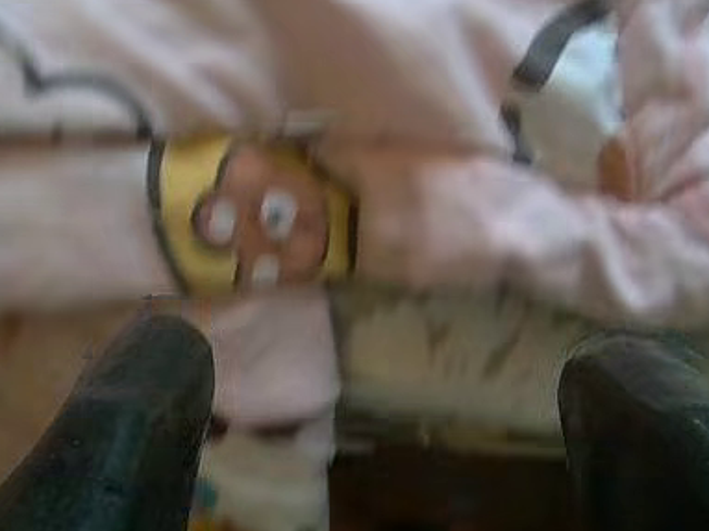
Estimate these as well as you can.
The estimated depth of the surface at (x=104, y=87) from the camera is 0.202 meters.
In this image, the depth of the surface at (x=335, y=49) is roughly 0.225 meters.
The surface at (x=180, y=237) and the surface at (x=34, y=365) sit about 0.060 meters from each other.
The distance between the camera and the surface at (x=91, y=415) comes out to 0.069 meters.
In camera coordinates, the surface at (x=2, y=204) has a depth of 0.191 meters.
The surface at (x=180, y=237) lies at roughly 0.216 meters from the camera.
